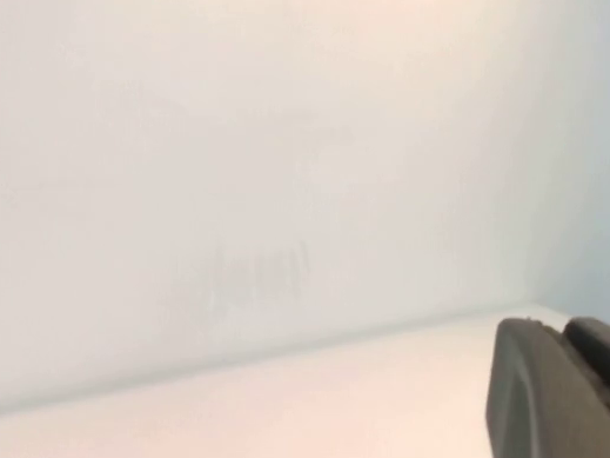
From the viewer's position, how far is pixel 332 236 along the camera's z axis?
2.631 ft

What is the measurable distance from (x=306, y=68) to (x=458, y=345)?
1.195ft

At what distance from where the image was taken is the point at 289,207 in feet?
2.535

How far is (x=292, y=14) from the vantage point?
72.5 cm

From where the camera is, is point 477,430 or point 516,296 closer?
point 477,430

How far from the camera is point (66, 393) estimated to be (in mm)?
732

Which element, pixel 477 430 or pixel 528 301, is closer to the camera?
pixel 477 430

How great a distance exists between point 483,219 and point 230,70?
36.8cm

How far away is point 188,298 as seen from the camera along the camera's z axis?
2.476 feet

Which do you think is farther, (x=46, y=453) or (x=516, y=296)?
(x=516, y=296)

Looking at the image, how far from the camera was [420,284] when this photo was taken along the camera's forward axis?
2.843 ft

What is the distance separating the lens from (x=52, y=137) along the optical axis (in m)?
0.666

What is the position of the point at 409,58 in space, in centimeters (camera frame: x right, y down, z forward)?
(11.5, -18.8, 78.7)

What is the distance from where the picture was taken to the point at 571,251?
94.3cm

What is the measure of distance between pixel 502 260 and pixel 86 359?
514 mm

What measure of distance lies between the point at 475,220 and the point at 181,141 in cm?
37.8

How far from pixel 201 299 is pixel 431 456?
11.29 inches

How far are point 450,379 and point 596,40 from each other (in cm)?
44.7

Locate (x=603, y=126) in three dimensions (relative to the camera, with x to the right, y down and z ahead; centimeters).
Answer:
(37.3, -12.8, 90.9)

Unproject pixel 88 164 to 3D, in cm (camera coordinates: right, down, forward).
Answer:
(-21.0, -6.3, 68.3)

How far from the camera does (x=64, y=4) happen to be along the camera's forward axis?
64.3 centimetres
